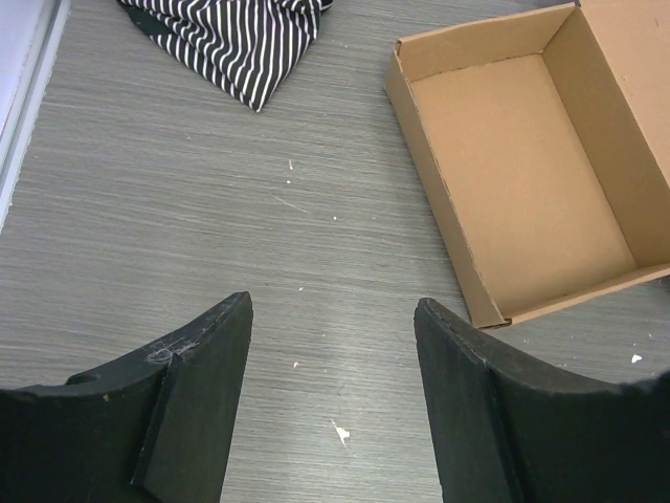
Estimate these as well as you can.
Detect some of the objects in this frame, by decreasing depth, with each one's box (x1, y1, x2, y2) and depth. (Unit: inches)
- brown cardboard box: [386, 0, 670, 328], 16.4 in
- black white striped cloth: [117, 0, 333, 111], 15.4 in

